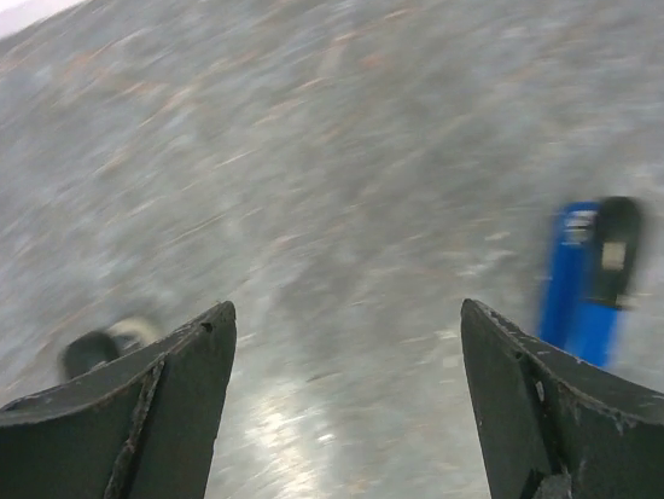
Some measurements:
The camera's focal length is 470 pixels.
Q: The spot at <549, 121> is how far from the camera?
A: In camera coordinates, the spot at <549, 121> has a depth of 327mm.
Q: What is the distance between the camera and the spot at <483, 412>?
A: The picture puts the spot at <483, 412> at a depth of 124mm.
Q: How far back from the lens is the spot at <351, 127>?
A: By my estimate, the spot at <351, 127> is 333mm from the camera.
